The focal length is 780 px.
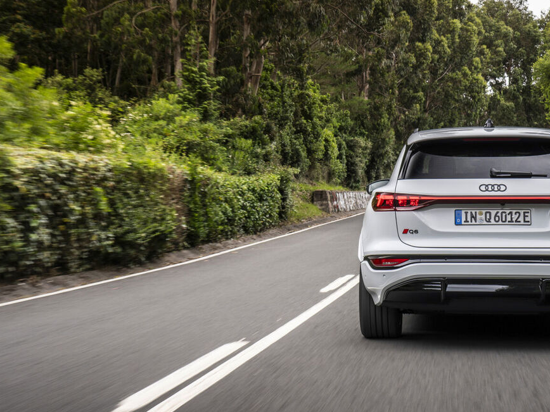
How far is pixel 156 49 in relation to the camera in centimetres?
3196

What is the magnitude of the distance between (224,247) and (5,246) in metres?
8.67

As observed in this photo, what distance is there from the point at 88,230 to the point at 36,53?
26.1 metres

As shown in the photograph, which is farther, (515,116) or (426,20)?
(515,116)

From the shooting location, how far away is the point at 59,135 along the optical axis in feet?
47.7

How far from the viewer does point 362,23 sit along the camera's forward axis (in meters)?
36.5

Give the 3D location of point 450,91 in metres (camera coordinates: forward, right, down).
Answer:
(57.00, 13.10, -8.55)

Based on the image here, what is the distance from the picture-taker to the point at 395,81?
1918 inches

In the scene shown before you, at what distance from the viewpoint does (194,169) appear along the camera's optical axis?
57.1 feet

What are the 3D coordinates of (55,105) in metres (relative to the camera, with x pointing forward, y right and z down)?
(15.09, -4.23, -1.95)

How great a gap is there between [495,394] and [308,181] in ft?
130

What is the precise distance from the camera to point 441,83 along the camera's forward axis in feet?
186

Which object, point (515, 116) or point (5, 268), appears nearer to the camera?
point (5, 268)

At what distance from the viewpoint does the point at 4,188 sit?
10080 millimetres

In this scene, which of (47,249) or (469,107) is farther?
(469,107)

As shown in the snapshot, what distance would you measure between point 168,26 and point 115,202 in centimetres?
1878

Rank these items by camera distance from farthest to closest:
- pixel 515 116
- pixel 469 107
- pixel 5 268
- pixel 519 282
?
pixel 515 116 → pixel 469 107 → pixel 5 268 → pixel 519 282

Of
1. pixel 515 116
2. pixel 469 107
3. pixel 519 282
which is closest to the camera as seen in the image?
pixel 519 282

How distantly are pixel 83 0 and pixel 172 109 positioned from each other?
16.7 meters

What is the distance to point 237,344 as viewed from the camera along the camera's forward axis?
6.22m

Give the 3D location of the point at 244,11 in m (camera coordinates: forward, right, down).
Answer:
(30.82, -1.19, -7.81)

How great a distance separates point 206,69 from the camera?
28.0 meters

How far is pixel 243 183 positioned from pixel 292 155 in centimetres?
1823
